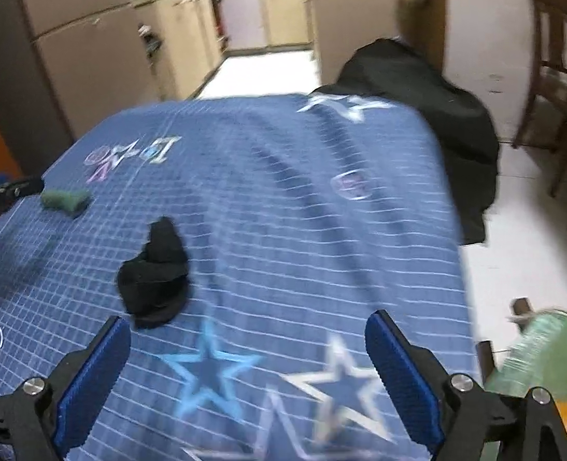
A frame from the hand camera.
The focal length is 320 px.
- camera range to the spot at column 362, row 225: 274 millimeters
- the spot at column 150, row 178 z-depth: 364 millimeters
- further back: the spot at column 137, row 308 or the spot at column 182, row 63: The spot at column 182, row 63
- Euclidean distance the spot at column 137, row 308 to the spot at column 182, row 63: 1976 millimeters
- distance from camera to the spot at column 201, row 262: 262 millimeters
